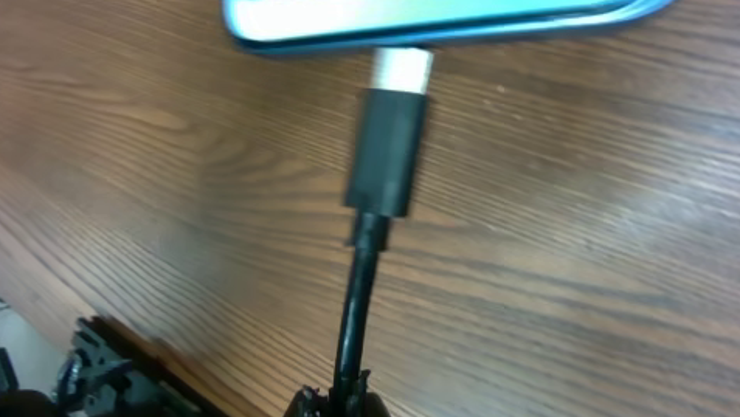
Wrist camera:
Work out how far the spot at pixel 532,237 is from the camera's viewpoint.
28.5 cm
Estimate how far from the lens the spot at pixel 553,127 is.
28.5 cm
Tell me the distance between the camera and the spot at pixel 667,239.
25.4 cm
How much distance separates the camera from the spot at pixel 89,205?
48.4 cm
